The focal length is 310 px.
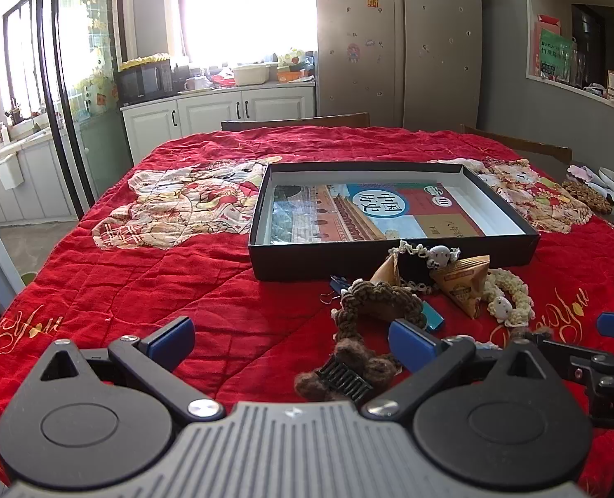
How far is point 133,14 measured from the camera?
5.229 feet

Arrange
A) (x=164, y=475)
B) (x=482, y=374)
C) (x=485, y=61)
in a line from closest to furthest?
(x=164, y=475)
(x=482, y=374)
(x=485, y=61)

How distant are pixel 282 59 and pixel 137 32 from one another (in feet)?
4.07

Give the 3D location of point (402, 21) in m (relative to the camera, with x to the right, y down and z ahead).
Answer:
(0.491, -1.138, 1.173)

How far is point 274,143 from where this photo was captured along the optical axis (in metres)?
0.65

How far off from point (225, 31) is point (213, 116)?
2.654 ft

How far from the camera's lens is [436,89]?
1.37 m

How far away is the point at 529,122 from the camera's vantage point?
1.08m

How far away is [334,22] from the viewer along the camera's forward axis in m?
1.20

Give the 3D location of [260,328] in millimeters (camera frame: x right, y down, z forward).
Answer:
(-38, 66, 246)

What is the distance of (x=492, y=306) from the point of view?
9.37 inches

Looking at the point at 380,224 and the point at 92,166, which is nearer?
the point at 380,224

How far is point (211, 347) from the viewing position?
22.9 cm

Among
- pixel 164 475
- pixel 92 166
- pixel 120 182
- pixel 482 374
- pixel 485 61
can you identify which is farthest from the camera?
pixel 92 166

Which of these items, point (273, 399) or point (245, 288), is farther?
point (245, 288)

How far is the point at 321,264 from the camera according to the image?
282 mm

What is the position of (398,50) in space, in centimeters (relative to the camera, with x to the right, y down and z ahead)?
(47.5, -99.8, 126.9)

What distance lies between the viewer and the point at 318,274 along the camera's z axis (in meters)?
0.29

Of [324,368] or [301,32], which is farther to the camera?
[301,32]

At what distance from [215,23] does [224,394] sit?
8.305 ft

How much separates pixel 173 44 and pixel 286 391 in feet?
8.29

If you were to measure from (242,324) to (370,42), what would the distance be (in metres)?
1.53

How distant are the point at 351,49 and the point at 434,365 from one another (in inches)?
62.48
